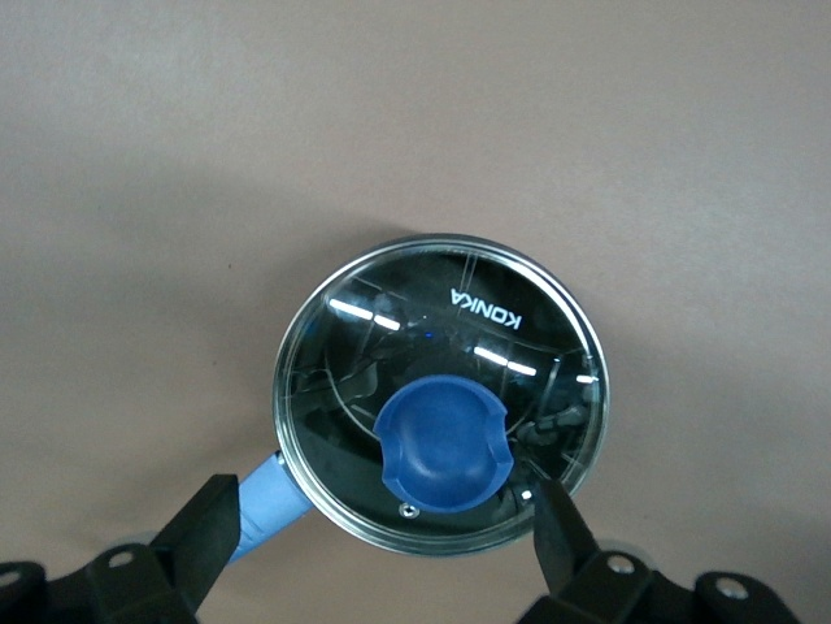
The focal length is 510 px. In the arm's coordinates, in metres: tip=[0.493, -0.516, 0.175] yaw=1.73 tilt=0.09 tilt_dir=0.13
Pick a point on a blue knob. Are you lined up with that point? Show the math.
Blue knob: pixel (440, 443)
Where the gripper would land: (395, 447)
Error right in the image ≈ 0.018 m
Error up in the image ≈ 0.000 m
Image right, in the arm's axes = (cos(yaw), sin(yaw)) = (cos(1.73), sin(1.73)) = (-0.159, 0.987)
Image up, in the arm's axes = (-sin(yaw), cos(yaw)) = (-0.987, -0.159)
Move = error right · image right + error up · image up = 0.018 · (-0.159, 0.987) + 0.000 · (-0.987, -0.159) = (-0.003, 0.018) m
Goal = tip + move = (0.493, -0.516) + (-0.003, 0.018) = (0.490, -0.498) m
Distance to move = √((-0.003)² + 0.018²) = 0.018 m
Lined up (within 0.02 m)? 0.018 < 0.02, so yes
